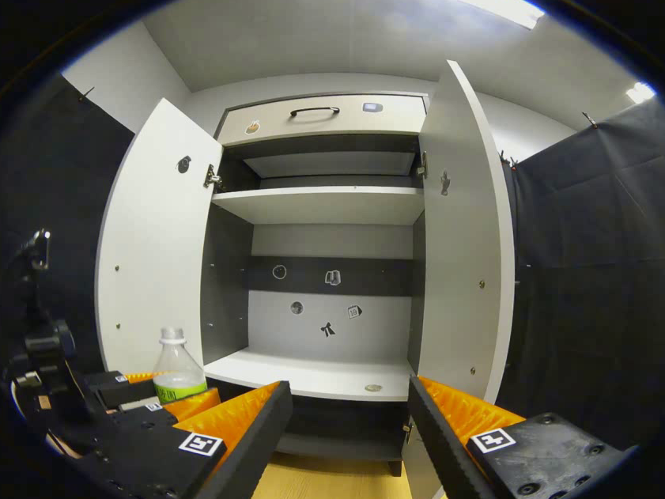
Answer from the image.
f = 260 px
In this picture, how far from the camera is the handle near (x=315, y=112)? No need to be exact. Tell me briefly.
It's about 51 cm away.
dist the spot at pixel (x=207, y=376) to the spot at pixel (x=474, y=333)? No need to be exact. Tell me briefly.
It comes to 53 cm.
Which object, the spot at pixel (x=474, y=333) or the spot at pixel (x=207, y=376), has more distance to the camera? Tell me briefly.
It would be the spot at pixel (x=207, y=376).
